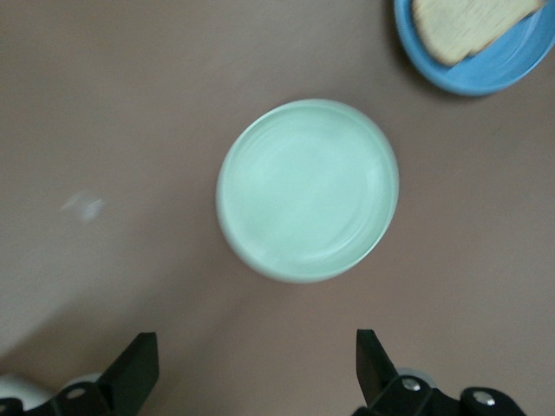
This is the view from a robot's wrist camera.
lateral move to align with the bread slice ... right: 19.7cm
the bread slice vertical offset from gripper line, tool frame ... up: 23.8cm
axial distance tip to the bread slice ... 21.3cm
